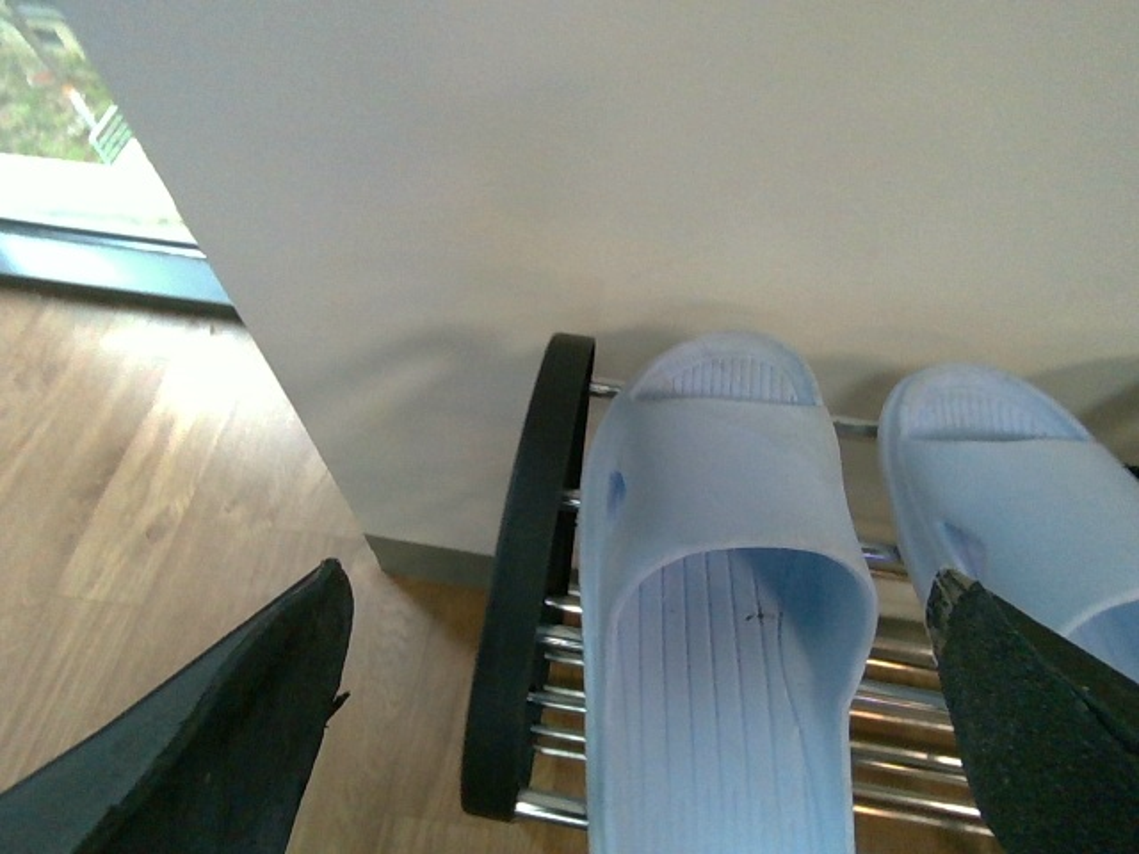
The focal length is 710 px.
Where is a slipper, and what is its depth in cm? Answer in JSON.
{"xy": [730, 605], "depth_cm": 26.1}
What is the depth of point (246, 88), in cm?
25.9
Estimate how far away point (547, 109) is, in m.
0.252
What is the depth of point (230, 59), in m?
0.250
